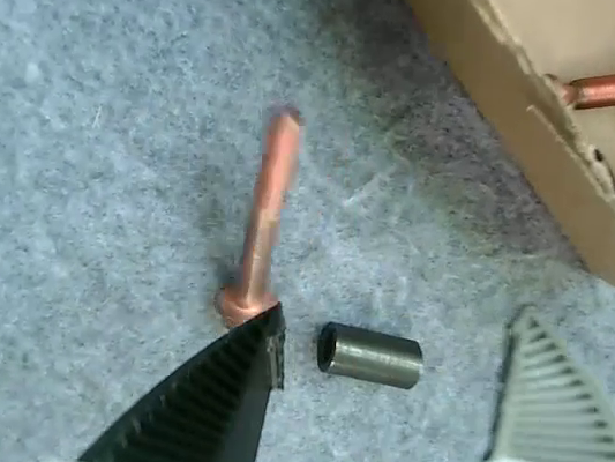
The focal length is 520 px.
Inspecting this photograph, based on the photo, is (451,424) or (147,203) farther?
(451,424)

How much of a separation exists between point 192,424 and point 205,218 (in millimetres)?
88

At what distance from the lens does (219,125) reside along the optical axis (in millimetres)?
162

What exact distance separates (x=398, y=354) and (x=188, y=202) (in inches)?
3.70

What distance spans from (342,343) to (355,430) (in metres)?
0.04

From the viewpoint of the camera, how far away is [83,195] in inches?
6.26

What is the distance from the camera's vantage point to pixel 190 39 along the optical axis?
0.15 metres

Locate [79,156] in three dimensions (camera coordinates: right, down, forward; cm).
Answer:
(-6.8, -2.2, 15.6)

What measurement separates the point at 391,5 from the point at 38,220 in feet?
0.42

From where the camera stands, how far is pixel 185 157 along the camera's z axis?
0.533ft

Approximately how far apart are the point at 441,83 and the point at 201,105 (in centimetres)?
7.8

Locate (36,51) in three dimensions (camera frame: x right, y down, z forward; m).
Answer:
(-0.076, -0.050, 0.146)

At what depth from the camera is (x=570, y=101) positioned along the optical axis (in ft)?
0.59

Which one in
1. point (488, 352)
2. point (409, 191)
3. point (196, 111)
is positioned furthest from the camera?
point (488, 352)

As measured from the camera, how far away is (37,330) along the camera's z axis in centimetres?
16.7

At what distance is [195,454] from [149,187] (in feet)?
0.32

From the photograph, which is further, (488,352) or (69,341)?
(488,352)

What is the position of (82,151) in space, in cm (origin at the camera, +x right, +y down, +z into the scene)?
(-6.7, -2.4, 15.6)

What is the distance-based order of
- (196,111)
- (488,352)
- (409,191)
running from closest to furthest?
(196,111) → (409,191) → (488,352)

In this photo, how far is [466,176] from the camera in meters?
0.18

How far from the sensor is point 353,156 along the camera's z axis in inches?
6.85

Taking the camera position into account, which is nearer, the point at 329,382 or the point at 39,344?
the point at 39,344

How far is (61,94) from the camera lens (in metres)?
0.15
